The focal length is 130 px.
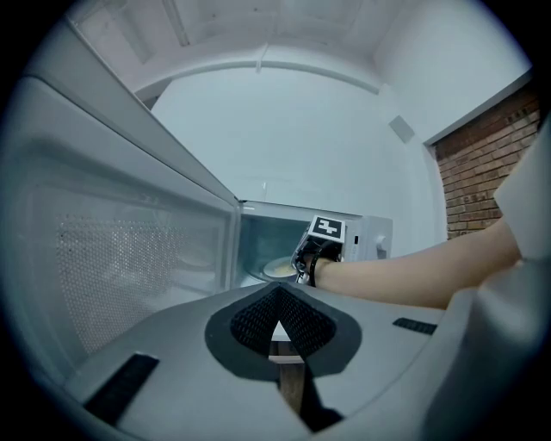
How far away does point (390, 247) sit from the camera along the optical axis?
0.961 ft

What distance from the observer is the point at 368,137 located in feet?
2.442

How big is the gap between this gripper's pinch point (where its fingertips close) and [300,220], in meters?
0.216

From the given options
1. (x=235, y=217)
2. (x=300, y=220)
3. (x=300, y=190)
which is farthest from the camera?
(x=300, y=190)

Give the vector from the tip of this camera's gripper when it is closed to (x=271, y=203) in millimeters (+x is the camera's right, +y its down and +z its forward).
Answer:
(-21, -90, 192)

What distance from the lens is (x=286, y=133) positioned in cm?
71.4

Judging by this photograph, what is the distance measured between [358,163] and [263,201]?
2.120 ft

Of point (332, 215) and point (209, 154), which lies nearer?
point (332, 215)

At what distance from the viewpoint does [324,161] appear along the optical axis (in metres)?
0.703

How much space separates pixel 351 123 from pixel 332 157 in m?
0.389

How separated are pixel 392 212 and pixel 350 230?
67.6 cm

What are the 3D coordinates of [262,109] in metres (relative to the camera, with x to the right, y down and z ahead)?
(-0.102, -0.744, 0.727)

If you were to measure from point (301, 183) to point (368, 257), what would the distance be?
499mm

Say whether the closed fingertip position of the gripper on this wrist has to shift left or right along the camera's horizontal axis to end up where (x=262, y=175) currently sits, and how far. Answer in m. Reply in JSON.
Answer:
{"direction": "left", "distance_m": 0.089}

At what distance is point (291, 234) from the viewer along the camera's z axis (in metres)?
0.559

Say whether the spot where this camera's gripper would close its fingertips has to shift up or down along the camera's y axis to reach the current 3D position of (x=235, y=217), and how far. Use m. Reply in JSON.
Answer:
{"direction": "up", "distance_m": 0.057}

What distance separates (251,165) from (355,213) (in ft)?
2.106

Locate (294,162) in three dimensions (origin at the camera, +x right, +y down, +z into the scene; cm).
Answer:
(10.0, -32.2, 69.6)

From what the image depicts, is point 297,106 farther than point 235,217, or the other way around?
point 297,106

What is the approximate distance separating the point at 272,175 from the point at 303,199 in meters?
0.212

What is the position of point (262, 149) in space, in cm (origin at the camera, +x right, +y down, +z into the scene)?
(-8.7, -40.5, 69.8)

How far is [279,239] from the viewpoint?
55.2 centimetres

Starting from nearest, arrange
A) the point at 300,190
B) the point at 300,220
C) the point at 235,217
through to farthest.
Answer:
the point at 235,217
the point at 300,220
the point at 300,190

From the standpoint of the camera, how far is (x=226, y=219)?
0.236m

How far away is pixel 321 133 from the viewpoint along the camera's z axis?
2.372 ft

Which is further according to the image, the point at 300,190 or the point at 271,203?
the point at 300,190

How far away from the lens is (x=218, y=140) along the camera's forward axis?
0.694 m
